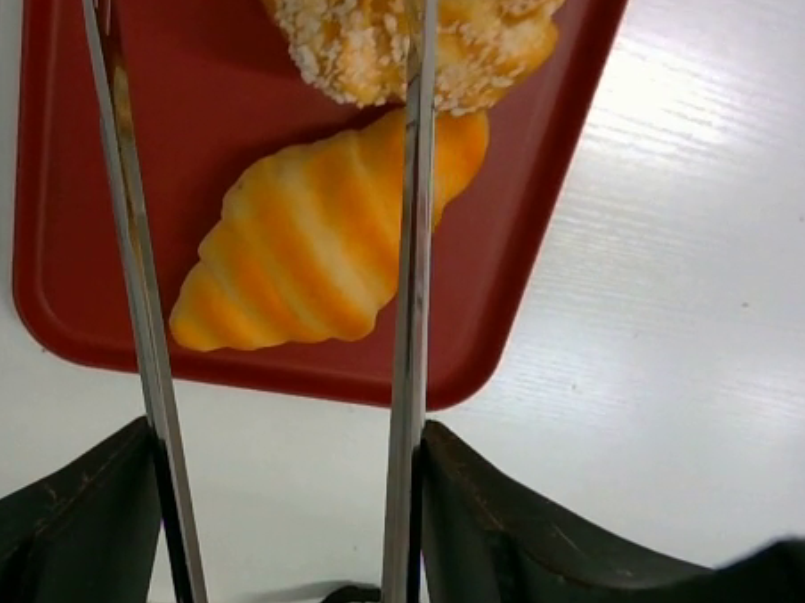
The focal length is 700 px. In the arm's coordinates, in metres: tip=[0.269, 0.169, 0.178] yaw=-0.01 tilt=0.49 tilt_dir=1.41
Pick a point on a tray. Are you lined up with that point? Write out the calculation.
Tray: pixel (219, 98)
Going straight down, the gripper lands at: (273, 272)
Error right in the picture ~ -0.018 m
Error up in the picture ~ 0.062 m
Picture right, in the arm's axes = (cos(yaw), sin(yaw)) = (cos(-0.01), sin(-0.01)) = (1.000, -0.010)
Picture up, in the arm's axes = (-sin(yaw), cos(yaw)) = (0.010, 1.000)
Move = error right * picture right + error up * picture up = -0.018 * (1.000, -0.010) + 0.062 * (0.010, 1.000) = (-0.017, 0.062) m
Target = tip + move = (0.269, 0.169) + (-0.017, 0.062) = (0.252, 0.231) m
Distance to move = sqrt((-0.017)**2 + 0.062**2) = 0.064 m
Lined up (within 0.02 m)? 0.064 >= 0.02, so no
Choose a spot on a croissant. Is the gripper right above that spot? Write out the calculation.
Croissant: pixel (300, 257)
Going straight down, the gripper lands at: (273, 272)
Error right in the picture ~ 0.011 m
Error up in the picture ~ 0.006 m
Picture right, in the arm's axes = (cos(yaw), sin(yaw)) = (cos(-0.01), sin(-0.01)) = (1.000, -0.010)
Picture up, in the arm's axes = (-sin(yaw), cos(yaw)) = (0.010, 1.000)
Move = error right * picture right + error up * picture up = 0.011 * (1.000, -0.010) + 0.006 * (0.010, 1.000) = (0.011, 0.006) m
Target = tip + move = (0.269, 0.169) + (0.011, 0.006) = (0.280, 0.175) m
Distance to move = sqrt(0.011**2 + 0.006**2) = 0.013 m
Lined up (within 0.02 m)? 0.013 < 0.02, so yes
